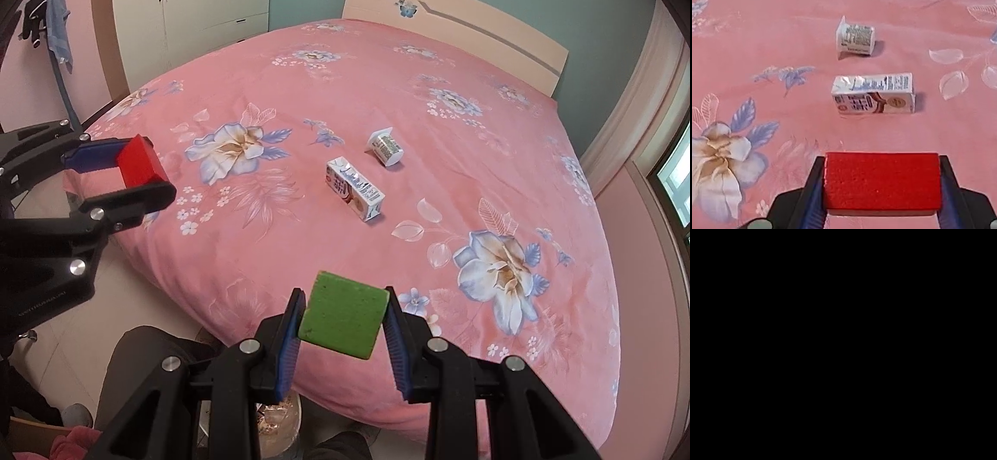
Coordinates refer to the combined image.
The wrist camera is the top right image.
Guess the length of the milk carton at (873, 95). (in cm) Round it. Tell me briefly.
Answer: around 12 centimetres
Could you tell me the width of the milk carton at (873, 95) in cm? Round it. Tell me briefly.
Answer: Close to 6 centimetres.
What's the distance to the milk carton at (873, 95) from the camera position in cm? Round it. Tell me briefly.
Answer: Depth: 47 centimetres.
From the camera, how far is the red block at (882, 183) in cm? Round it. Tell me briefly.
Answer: 10 centimetres from the camera.
